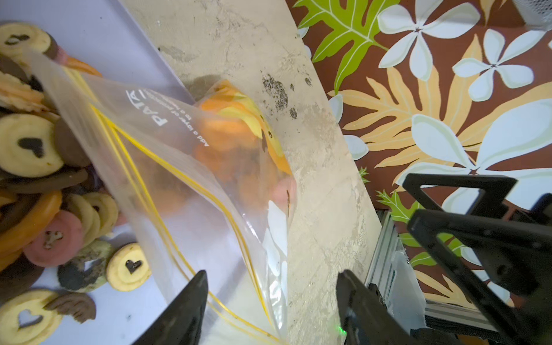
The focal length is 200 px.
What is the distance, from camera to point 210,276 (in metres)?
0.19

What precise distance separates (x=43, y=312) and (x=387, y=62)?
541 mm

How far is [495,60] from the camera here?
1.021 ft

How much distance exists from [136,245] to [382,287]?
1.541 ft

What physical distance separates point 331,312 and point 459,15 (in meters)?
0.48

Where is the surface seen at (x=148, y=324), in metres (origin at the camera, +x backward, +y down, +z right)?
(-0.154, 0.110, -0.100)

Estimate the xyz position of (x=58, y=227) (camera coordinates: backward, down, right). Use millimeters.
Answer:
(-114, 30, -126)

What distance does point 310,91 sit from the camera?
0.39 meters

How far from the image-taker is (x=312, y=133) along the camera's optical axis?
0.37 meters

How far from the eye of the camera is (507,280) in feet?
0.46

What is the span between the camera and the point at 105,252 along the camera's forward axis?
14.2 cm

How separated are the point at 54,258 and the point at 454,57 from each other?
0.54 metres

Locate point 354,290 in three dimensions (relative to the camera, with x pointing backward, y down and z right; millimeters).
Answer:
(-81, 45, 32)

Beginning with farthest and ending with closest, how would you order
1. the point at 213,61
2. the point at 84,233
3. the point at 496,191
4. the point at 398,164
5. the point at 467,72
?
the point at 398,164
the point at 467,72
the point at 213,61
the point at 496,191
the point at 84,233

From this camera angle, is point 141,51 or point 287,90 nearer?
point 141,51

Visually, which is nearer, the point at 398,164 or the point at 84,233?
the point at 84,233

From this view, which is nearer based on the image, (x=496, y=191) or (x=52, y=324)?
(x=52, y=324)

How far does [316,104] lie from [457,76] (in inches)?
9.58

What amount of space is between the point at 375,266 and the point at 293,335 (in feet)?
0.86

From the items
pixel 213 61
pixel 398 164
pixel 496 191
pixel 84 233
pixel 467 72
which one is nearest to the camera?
pixel 84 233

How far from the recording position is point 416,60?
0.37m

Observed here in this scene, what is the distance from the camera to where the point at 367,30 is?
15.50 inches

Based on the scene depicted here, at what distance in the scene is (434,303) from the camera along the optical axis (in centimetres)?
55.8
